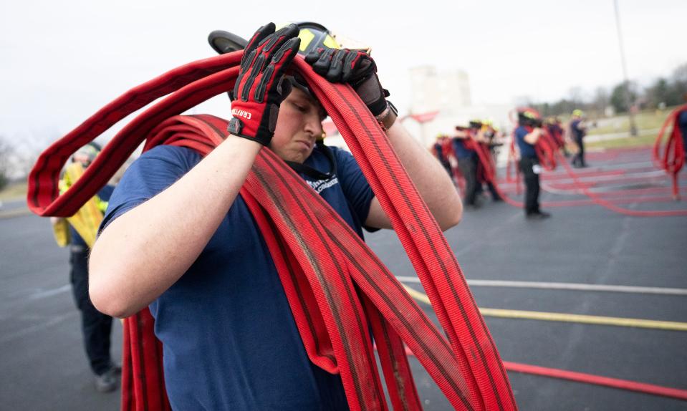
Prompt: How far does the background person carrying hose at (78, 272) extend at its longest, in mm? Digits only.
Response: 1616

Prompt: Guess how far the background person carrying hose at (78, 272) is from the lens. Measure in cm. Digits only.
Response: 369.6

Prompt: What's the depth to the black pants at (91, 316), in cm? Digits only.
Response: 352.8

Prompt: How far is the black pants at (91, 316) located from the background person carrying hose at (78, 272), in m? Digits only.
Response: 0.357

